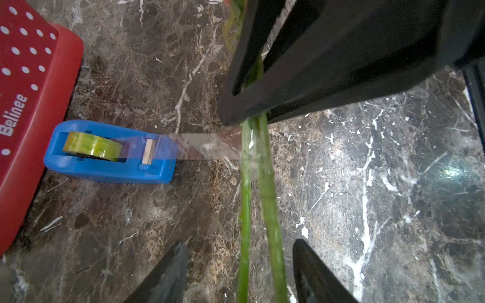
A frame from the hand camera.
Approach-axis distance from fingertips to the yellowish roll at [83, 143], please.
0.083 m

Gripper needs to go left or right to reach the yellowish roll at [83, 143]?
left

